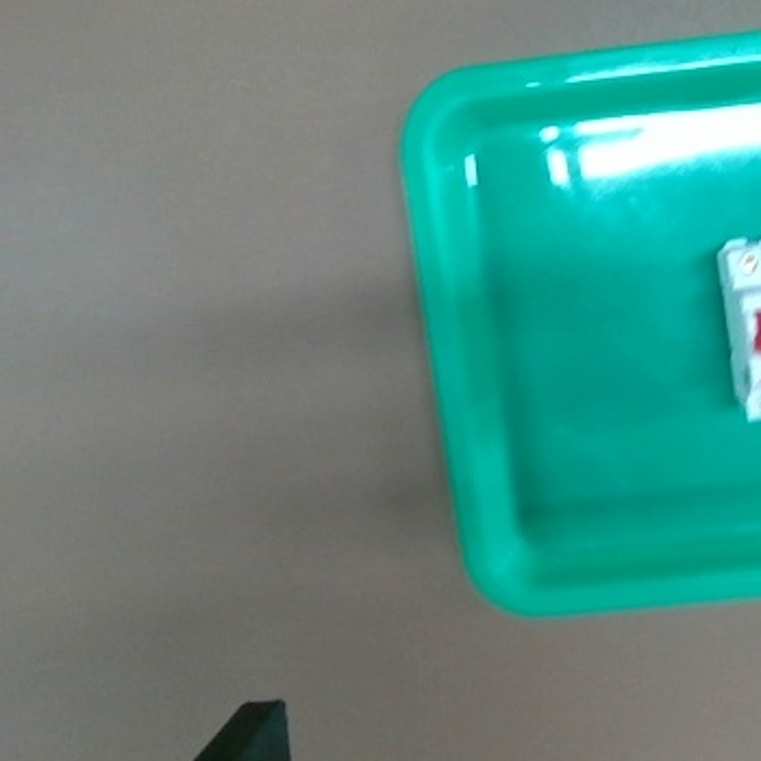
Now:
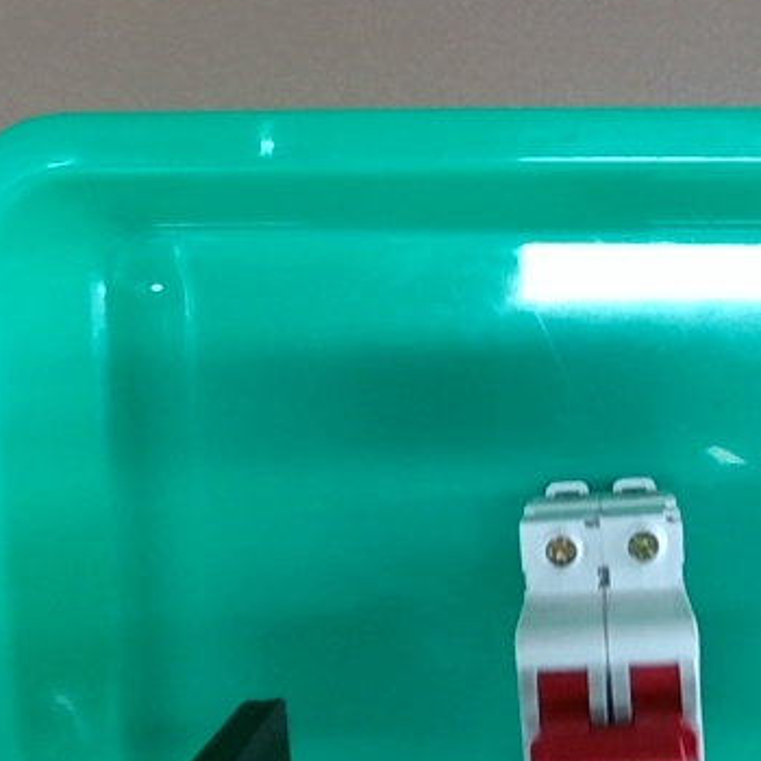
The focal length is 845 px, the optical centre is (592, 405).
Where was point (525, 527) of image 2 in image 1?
[728, 255]
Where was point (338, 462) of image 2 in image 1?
[608, 245]
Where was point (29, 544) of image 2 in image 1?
[462, 302]
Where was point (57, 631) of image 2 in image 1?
[476, 350]
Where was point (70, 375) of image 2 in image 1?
[466, 212]
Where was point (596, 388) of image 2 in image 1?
[746, 188]
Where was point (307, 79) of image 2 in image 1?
[573, 31]
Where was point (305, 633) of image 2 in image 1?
[598, 342]
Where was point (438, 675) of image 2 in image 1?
[672, 357]
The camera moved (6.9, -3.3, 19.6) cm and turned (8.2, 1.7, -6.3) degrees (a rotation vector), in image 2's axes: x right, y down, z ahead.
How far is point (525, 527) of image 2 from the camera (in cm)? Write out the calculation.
In image 1: (728, 255)
Lens distortion: small
Without the rotation = (728, 255) rotated by (-8.2, -1.7, 6.3) degrees = (709, 392)
Disparity in x = 709 - 525 = 184 px
Pixels from centre = 709 - 592 = 117 px
Depth = (focal length * move right - pixels from centre * move ahead) / disparity = (845 * 6.9 - 117 * 19.6) / 184 = (5830.5 - 2293.2) / 184 = 3537.3 / 184 = 19.2 cm
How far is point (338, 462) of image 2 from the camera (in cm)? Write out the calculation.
In image 1: (608, 245)
Lens distortion: small
Without the rotation = (608, 245) rotated by (-8.2, -1.7, 6.3) degrees = (593, 369)
Disparity in x = 593 - 338 = 255 px
Pixels from centre = 593 - 592 = 1 px
Depth = (focal length * move right - pixels from centre * move ahead) / disparity = (845 * 6.9 - 1 * 19.6) / 255 = (5830.5 - 19.6) / 255 = 5810.9 / 255 = 22.8 cm
